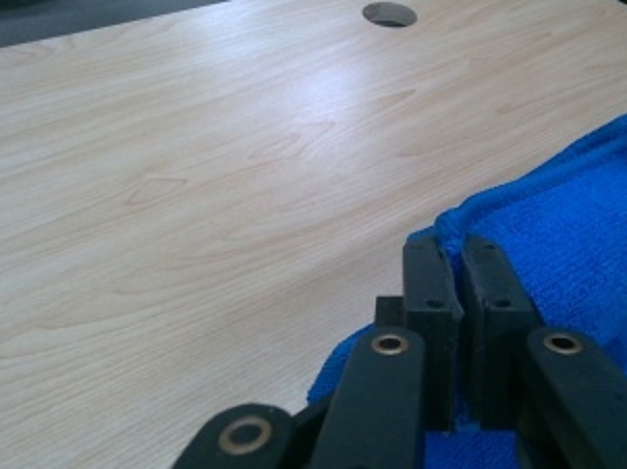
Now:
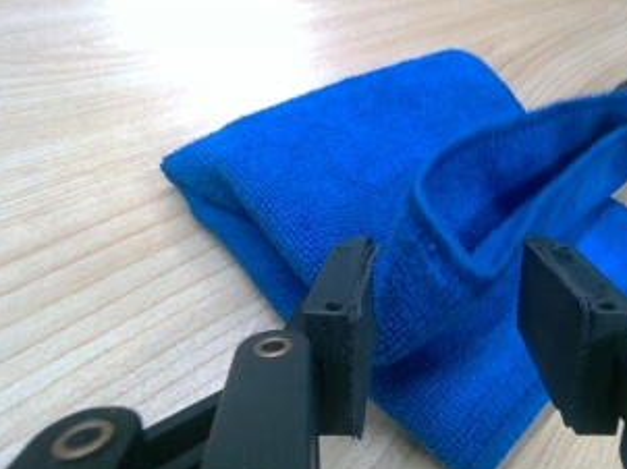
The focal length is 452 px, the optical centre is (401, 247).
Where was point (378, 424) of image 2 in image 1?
out of view
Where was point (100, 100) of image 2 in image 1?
[244, 306]
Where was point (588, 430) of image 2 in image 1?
on the gripper
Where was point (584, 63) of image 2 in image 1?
out of view
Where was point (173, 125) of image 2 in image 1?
[308, 330]
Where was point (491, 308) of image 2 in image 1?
out of view
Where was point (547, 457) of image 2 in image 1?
out of view
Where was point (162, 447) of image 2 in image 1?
on the gripper
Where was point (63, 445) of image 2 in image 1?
on the gripper
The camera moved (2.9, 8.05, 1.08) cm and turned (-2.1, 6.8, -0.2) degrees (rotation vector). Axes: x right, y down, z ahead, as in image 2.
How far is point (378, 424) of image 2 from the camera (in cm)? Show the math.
Same point in image 1: out of view, so can't triangulate
Depth ≈ 13.2 cm
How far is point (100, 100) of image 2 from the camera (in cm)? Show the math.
Same point in image 1: (244, 306)
Lens distortion: small
Without the rotation = (244, 306) rotated by (2.1, -6.8, 0.2) degrees = (182, 291)
Disparity in y = 291 - 100 = 191 px
Pixels from centre = 291 - 247 = 44 px
Depth = (focal length * move down - pixels from centre * move ahead) / disparity = (452 * 8.05 - 44 * 1.08) / 191 = (3638.6 - 47.52) / 191 = 3591.08 / 191 = 18.8 cm
